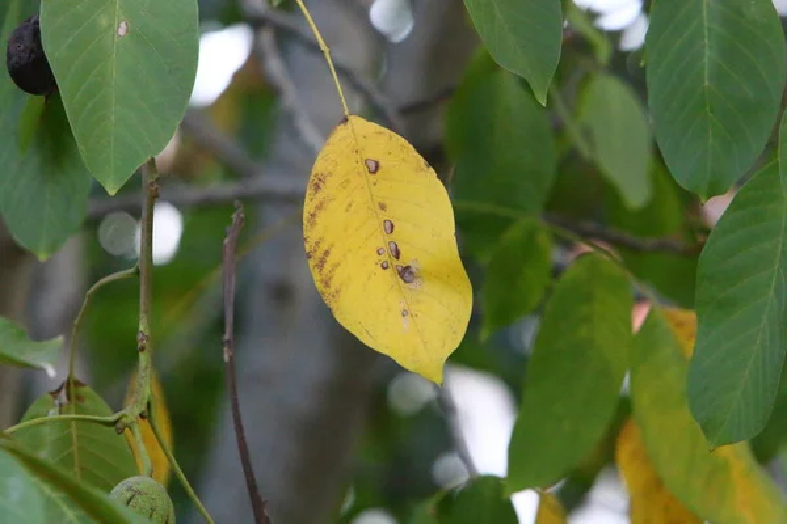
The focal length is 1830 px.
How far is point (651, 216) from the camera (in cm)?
127.3
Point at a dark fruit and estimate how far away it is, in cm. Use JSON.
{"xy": [29, 59], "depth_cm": 76.5}
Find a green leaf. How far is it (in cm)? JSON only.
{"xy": [573, 372], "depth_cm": 88.4}
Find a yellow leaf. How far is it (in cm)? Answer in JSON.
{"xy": [387, 248], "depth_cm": 72.1}
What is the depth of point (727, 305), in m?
0.749
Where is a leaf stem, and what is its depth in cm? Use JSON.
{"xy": [83, 312], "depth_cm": 79.0}
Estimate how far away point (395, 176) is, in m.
0.731
